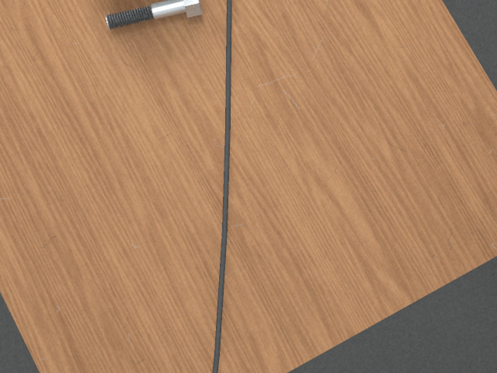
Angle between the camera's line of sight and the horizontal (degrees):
83°
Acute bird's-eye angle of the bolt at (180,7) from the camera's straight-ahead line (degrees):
78°
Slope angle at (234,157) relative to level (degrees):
0°
